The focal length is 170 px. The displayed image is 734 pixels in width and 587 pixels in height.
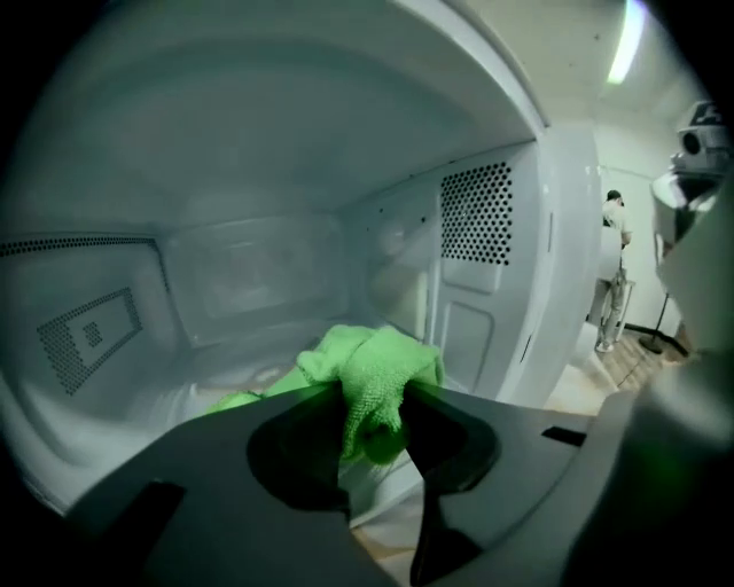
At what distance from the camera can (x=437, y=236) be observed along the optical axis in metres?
0.13

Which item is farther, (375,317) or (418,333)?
(375,317)

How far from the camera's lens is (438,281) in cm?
13.4

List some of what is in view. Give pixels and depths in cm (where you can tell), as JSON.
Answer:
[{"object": "green cloth", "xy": [373, 373], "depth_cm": 8.0}, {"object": "oven floor", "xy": [219, 384]}]

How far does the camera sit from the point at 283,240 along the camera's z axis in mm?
255

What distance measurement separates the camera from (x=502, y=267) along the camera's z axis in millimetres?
89

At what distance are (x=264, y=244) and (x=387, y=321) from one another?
0.719 feet

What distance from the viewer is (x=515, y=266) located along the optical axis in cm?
8.3

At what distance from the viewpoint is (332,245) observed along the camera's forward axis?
0.29m

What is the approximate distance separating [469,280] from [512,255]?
3.3cm

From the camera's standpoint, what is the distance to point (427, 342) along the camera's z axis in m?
0.16

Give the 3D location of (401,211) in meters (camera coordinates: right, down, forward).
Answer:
(0.032, -0.079, 0.156)

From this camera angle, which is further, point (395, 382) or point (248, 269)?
point (248, 269)

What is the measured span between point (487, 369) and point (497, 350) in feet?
0.06

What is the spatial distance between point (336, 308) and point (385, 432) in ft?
0.83

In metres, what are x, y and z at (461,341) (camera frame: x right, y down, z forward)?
(0.074, 0.038, 0.126)

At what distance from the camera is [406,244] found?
0.16 m

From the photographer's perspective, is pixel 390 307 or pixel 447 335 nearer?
pixel 447 335
